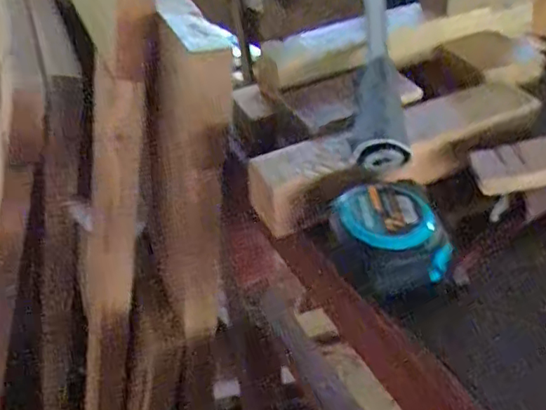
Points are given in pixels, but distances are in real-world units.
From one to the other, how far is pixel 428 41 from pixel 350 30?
0.08 m

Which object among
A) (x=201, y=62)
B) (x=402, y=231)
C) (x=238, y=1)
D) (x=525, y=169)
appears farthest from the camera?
(x=238, y=1)

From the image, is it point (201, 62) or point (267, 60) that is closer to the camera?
point (201, 62)

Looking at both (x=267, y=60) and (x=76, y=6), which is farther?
(x=76, y=6)

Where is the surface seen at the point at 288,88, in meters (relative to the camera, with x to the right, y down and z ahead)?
(0.014, -0.102, 0.484)

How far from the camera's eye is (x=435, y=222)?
0.35 metres

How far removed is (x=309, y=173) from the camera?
1.299 feet

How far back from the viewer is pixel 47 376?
0.94 meters

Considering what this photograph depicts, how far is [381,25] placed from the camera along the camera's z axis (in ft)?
1.74

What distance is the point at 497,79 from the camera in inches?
19.34

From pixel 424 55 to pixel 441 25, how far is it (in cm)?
3.1

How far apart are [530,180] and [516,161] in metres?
0.02

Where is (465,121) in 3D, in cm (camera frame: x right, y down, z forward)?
(16.1, -7.0, 46.5)

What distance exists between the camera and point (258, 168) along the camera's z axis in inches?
16.69

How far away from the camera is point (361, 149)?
0.39m

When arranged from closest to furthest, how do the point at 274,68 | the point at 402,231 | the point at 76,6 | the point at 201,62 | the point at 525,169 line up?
the point at 402,231, the point at 525,169, the point at 201,62, the point at 274,68, the point at 76,6

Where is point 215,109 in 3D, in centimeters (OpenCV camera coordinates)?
(-5.3, -8.7, 50.7)

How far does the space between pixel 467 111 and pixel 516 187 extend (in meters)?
0.09

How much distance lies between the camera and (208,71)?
44.8cm

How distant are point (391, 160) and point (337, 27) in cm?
19.5

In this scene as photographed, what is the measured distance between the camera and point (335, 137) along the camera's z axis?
1.402 feet

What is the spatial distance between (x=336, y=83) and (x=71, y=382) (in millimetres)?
727

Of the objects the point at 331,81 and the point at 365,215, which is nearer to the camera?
the point at 365,215
